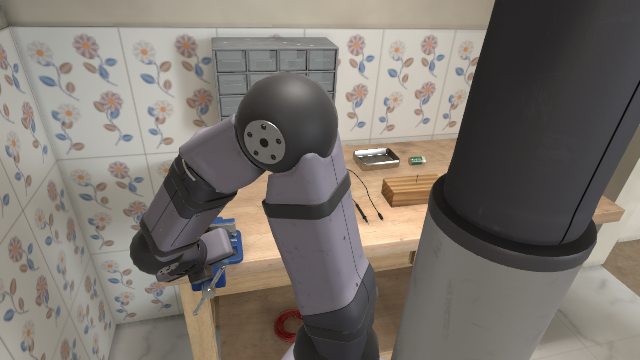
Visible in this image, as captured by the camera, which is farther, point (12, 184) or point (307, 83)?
point (12, 184)

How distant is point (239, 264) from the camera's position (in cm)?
99.2

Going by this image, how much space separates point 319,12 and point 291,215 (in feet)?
3.780

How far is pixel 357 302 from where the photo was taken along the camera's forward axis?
1.261 ft

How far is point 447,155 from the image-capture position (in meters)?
1.578

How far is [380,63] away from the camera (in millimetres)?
1462

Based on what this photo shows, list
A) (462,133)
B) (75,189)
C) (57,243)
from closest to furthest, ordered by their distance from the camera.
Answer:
(462,133), (57,243), (75,189)

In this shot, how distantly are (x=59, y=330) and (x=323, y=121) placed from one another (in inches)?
54.67

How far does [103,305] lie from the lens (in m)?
1.675

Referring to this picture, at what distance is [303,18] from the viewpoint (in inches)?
51.77

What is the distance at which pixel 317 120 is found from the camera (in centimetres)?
30.9

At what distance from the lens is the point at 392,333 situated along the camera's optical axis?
1.566m

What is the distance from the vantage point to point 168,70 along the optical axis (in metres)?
1.288

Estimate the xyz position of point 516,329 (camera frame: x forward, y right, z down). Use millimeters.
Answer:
(124, 64, 49)

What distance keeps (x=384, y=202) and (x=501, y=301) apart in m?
1.152

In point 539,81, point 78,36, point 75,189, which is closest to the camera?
point 539,81

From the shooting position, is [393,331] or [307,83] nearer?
[307,83]

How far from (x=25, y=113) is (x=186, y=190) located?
1105mm

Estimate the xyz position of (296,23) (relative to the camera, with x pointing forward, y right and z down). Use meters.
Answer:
(1.318, -0.082, -0.546)

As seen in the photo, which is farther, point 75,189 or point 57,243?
point 75,189

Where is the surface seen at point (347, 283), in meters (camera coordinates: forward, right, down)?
(0.376, 0.027, 0.103)

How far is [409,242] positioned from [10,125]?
119.1 centimetres

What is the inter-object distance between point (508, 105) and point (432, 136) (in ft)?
5.506
